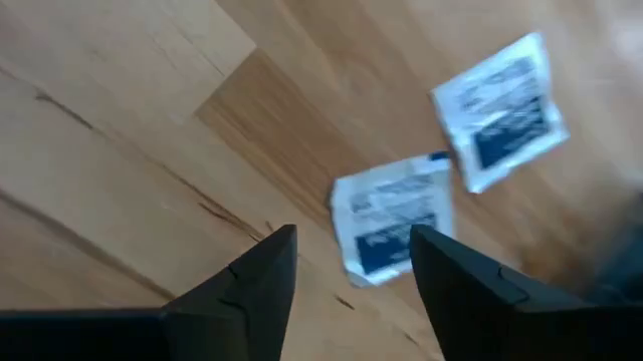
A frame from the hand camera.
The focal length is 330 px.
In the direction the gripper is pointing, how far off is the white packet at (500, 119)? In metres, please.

Around 0.057 m to go.

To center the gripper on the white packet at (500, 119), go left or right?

Right.

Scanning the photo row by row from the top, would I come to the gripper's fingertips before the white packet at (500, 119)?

No.

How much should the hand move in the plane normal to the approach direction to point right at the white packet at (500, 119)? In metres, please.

Shift 0.071 m right and 0.029 m up.

